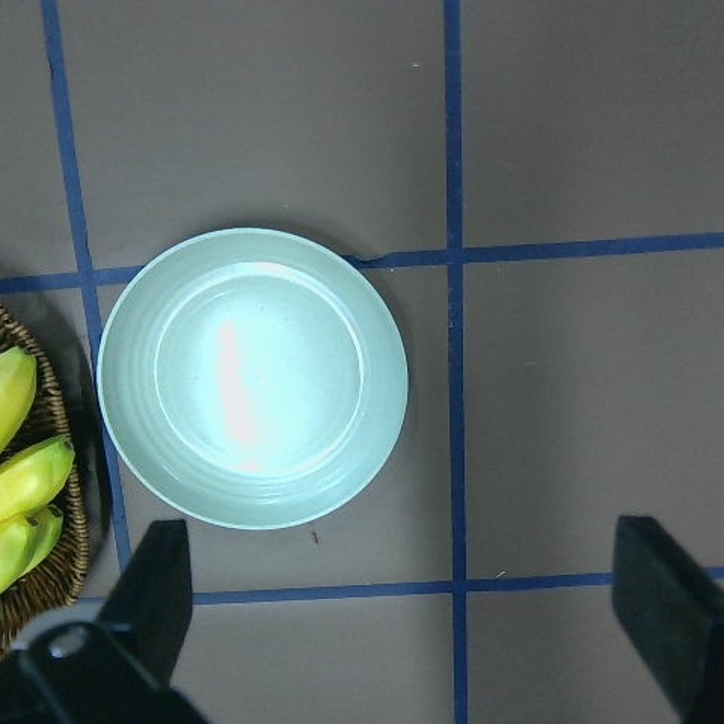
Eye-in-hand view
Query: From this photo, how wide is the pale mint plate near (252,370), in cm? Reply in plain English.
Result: The real width of the pale mint plate near (252,370) is roughly 20.1 centimetres.
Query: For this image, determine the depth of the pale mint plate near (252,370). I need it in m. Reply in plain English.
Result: From the lens, the pale mint plate near (252,370) is about 0.472 metres away.
